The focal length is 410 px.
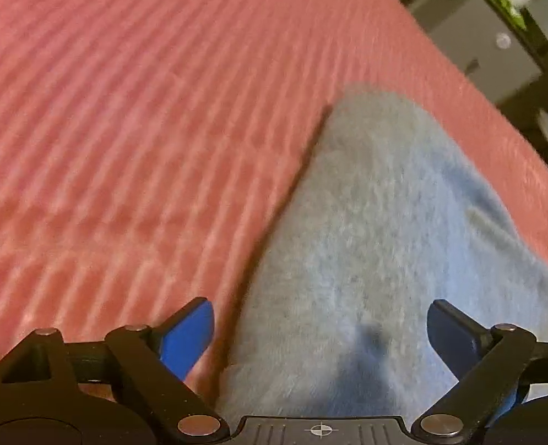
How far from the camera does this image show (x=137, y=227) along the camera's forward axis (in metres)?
0.181

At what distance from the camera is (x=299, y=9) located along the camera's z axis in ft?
1.086

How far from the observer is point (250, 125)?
0.797 feet

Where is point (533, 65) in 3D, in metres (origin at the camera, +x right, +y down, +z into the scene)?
(0.913, -0.563, 1.188)

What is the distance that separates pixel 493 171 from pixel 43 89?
448 millimetres

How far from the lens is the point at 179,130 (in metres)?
0.214

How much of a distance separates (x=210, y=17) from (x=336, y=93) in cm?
11.1

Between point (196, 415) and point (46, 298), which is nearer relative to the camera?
point (196, 415)

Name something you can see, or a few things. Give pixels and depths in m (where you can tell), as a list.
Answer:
- grey pants (389, 240)
- red ribbed bedspread (70, 75): 0.186 m

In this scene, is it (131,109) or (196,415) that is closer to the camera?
(196,415)

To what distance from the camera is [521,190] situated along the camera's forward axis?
46.4cm

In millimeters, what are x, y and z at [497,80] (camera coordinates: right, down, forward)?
(803, -521, 1288)

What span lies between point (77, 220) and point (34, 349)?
0.091 meters

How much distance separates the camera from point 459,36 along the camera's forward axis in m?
1.219

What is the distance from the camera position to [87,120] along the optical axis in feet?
0.606

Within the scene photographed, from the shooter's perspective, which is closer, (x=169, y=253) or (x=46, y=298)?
(x=46, y=298)

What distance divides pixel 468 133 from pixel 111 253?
1.334ft

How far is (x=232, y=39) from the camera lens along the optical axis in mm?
264
